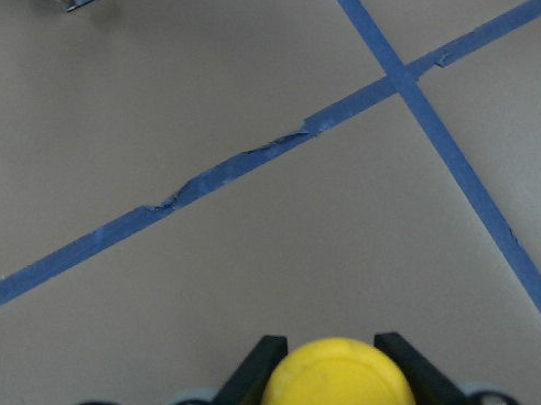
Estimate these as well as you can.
> my fingertips and the yellow button, less than 2.7 in apart?
yes
